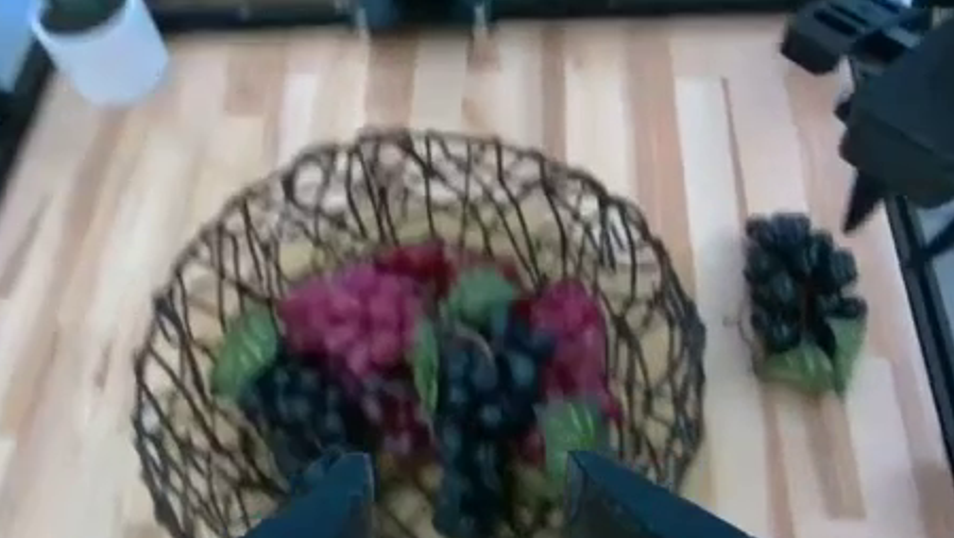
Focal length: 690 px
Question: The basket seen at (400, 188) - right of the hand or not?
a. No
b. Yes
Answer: a

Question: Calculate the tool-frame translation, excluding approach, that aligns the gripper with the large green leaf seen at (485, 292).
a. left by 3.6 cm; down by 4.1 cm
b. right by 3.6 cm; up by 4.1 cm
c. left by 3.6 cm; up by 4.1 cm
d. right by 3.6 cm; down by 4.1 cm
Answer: d

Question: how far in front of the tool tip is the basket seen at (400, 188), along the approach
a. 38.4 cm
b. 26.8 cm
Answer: a

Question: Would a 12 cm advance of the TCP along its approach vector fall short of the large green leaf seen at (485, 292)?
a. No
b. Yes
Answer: b

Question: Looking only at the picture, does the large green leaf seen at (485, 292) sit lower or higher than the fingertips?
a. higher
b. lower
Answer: a

